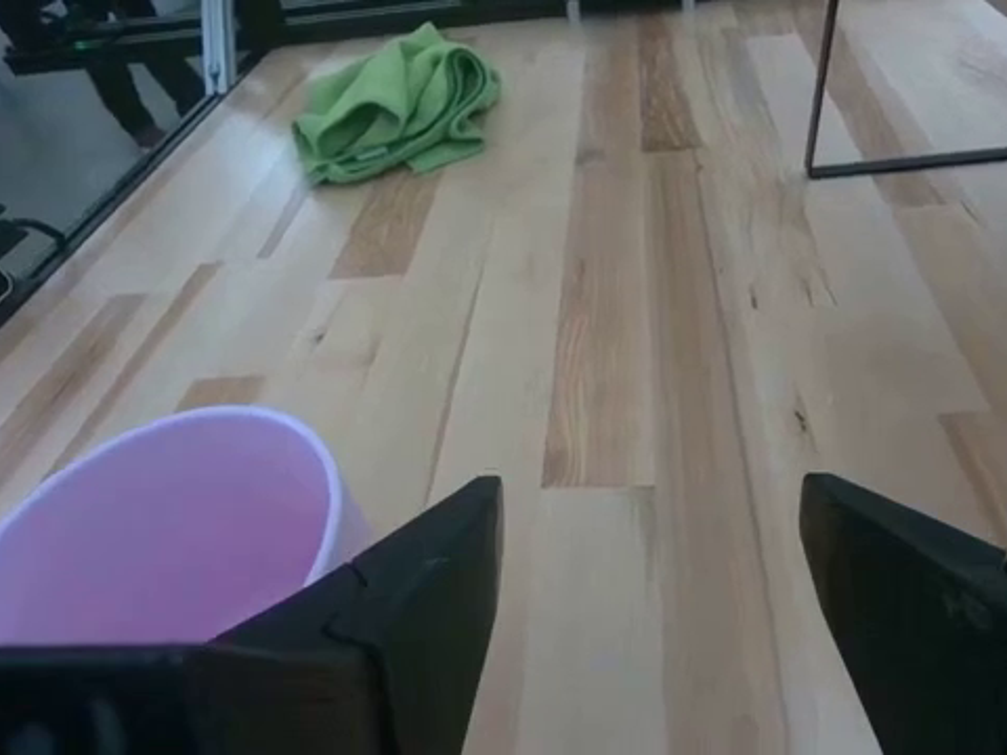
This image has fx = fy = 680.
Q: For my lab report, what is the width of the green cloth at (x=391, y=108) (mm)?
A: I'd put it at 145 millimetres.
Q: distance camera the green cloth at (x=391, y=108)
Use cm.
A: Approximately 43.8 centimetres.
